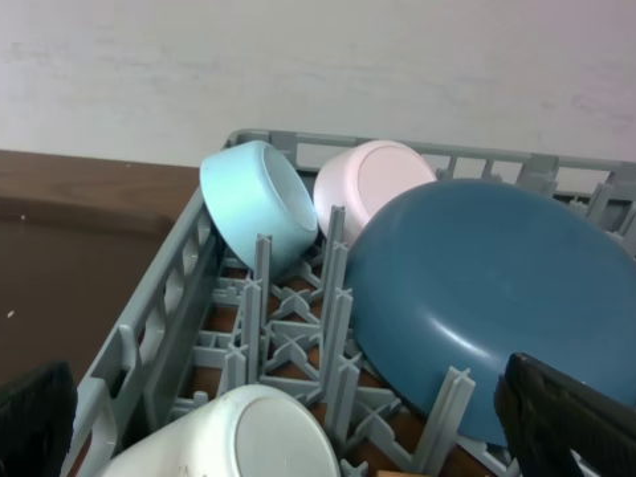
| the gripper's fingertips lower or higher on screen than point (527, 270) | Lower. |
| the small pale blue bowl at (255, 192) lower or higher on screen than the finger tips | Higher. |
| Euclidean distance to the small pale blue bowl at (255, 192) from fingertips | 237 mm. |
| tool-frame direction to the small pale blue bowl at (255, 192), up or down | Down. |
